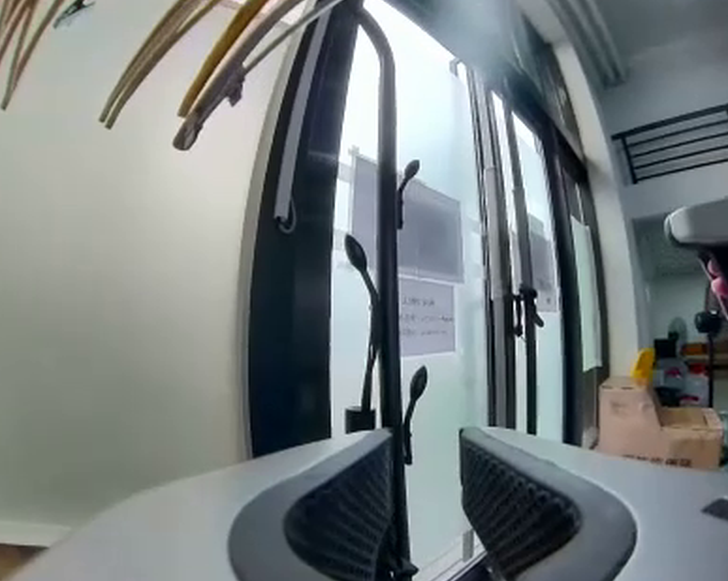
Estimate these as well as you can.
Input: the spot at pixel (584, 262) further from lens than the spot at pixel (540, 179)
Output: Yep.
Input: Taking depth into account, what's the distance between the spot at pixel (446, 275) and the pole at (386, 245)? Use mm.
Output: Best guess: 551 millimeters.
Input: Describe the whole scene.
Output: A gripper with two dark, ridged fingers points toward a black upright stand with hooks, in front of dark-framed frosted glass doors with papers on them. Wooden hangers hang at the top left beside a plain pale wall. On the right there are cardboard boxes with something yellow on top, and a black metal railing higher up.
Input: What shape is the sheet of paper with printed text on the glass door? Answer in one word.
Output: Rectangular
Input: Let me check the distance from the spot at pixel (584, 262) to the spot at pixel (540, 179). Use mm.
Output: Estimated: 844 millimeters.
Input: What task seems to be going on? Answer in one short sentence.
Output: The gripper seems to be reaching toward a black coat stand, perhaps to hang something up or take something off.
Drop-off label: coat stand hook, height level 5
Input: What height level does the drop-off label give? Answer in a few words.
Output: Level 5
